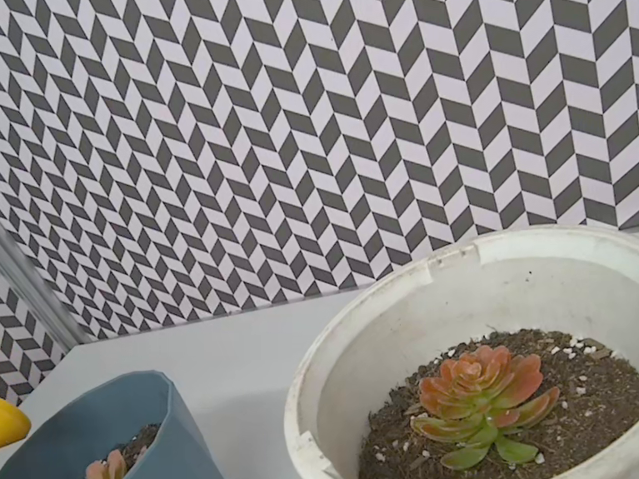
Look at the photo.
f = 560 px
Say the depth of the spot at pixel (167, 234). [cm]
It's 68.8 cm away.

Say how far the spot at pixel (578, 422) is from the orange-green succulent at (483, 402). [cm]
They're about 3.7 cm apart.

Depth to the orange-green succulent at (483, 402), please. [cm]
Maybe 23.7 cm.

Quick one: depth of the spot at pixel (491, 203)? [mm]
That's 535 mm.

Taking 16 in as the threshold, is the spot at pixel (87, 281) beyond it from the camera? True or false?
true

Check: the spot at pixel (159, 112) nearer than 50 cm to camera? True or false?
false

